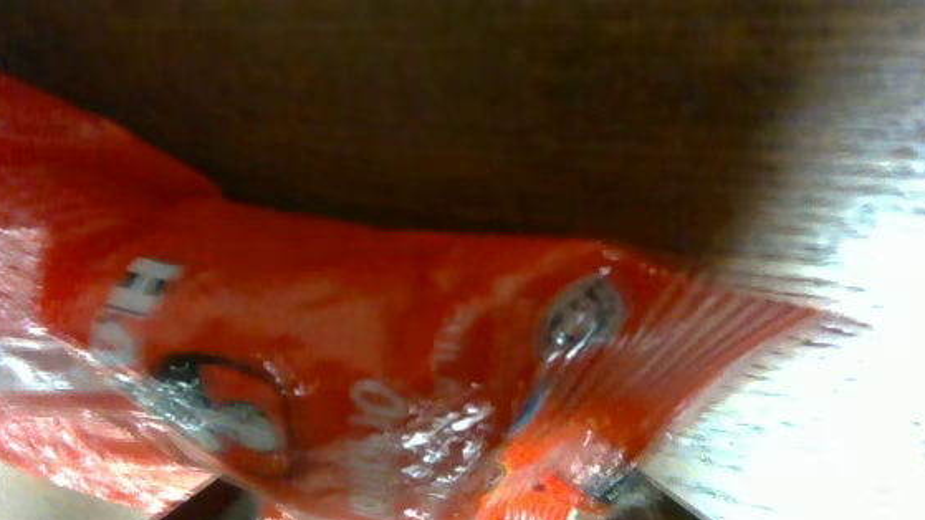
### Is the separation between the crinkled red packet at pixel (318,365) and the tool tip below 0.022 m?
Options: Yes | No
No

